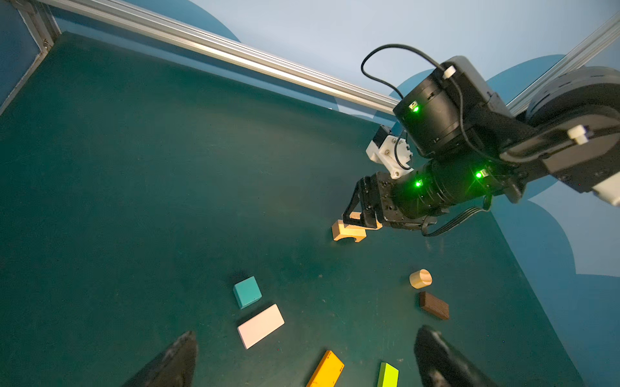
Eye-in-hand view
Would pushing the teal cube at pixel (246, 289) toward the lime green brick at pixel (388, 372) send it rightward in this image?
Yes.

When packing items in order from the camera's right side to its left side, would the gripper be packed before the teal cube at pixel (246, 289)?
Yes.

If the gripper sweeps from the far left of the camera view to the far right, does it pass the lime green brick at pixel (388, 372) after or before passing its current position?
After.

